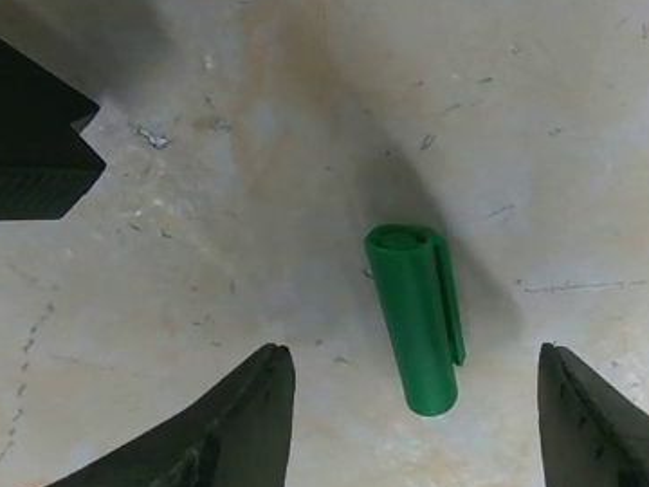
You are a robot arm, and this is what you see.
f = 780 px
Prompt: camera to the green marker at pixel 404,248 distance pls
Response: ~5.4 inches

Prompt: How wide does the hand have to open to take the green marker at pixel 404,248?
Response: ~0.6 inches

